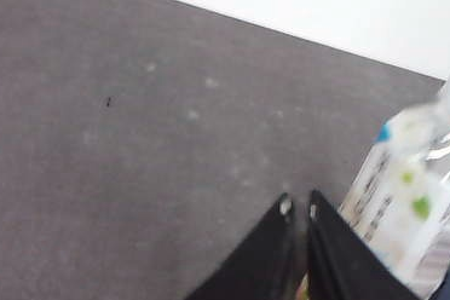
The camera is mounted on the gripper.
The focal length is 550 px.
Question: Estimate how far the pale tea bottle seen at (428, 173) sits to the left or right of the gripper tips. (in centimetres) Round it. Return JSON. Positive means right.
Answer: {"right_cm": 6}

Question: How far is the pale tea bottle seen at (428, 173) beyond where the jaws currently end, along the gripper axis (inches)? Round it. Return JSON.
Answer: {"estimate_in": 5}

